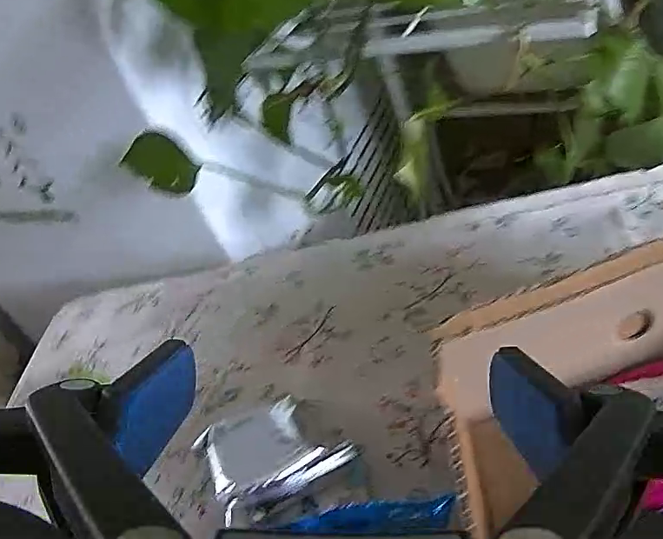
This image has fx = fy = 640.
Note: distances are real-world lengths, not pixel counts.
Please give distance of the spot at pixel <49, 456> from the spot at pixel <397, 28>.
Estimated: 13.6 inches.
How far from the camera would you say the spot at pixel <49, 456> is?
2.9 inches from the camera.
Judging by depth only, is the spot at pixel <397, 28> nearer to the viewer than the spot at pixel <233, 250>? (Y/N)
Y.
What distance separates the spot at pixel <369, 420> from the spot at pixel <233, 250>?
It's about 8.3 inches.
distance the spot at pixel <517, 27> and the spot at pixel <204, 130>
About 9.9 inches apart.
